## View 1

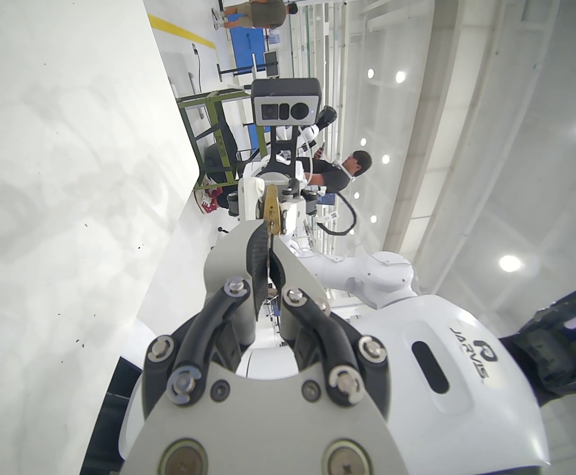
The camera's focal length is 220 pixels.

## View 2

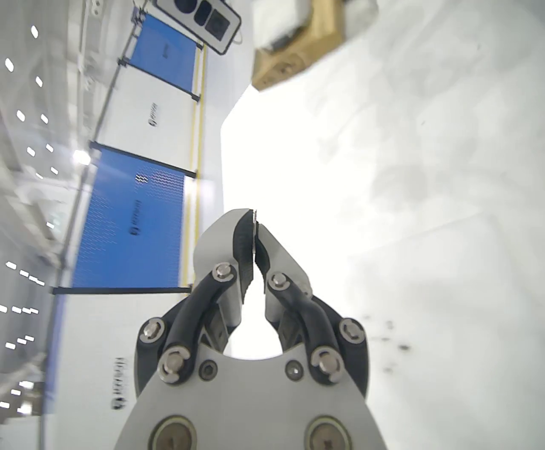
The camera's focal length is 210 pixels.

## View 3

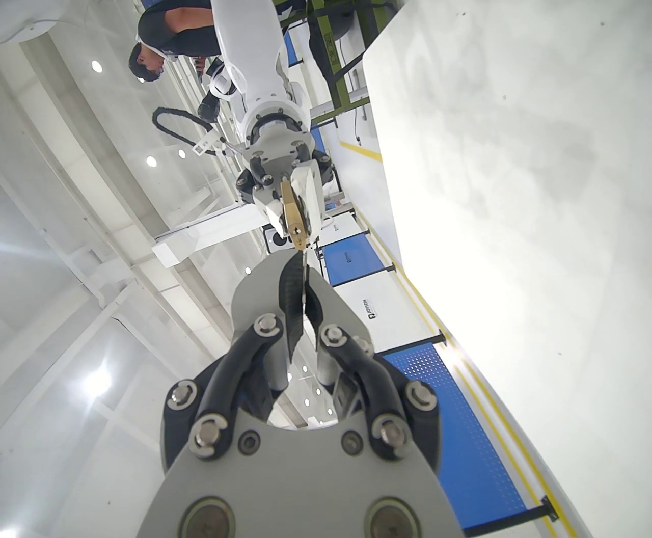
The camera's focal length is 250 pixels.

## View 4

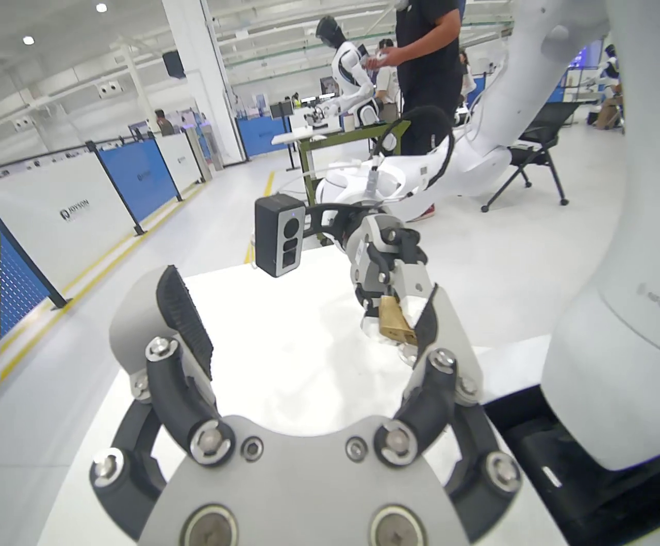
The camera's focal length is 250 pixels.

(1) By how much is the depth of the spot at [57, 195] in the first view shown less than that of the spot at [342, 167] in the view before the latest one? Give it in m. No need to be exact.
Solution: 4.9 meters
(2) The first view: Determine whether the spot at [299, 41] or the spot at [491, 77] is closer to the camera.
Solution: the spot at [491, 77]
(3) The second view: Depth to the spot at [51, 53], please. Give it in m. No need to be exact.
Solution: 2.6 meters
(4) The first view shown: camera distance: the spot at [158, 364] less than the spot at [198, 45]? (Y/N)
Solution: Y
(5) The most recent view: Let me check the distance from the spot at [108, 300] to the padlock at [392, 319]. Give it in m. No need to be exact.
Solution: 2.4 meters
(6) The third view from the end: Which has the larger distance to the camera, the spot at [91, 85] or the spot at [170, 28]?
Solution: the spot at [170, 28]
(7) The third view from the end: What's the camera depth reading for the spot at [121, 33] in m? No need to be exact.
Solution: 2.9 meters
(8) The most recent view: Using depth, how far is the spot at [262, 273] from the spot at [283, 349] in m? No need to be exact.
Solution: 0.3 meters
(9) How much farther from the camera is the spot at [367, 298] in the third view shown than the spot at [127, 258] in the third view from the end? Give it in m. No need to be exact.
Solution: 1.4 meters
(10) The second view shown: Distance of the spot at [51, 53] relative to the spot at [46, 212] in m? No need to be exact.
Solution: 2.7 meters
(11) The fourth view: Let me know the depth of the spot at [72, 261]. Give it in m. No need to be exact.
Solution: 2.1 meters
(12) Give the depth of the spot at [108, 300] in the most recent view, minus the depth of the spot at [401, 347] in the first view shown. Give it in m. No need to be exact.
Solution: 1.6 meters
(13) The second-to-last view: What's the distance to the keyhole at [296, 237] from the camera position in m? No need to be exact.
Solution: 0.2 meters
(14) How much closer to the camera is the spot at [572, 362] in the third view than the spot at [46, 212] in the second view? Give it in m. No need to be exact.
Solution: 1.8 meters
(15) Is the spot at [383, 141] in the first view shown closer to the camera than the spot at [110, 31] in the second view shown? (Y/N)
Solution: N
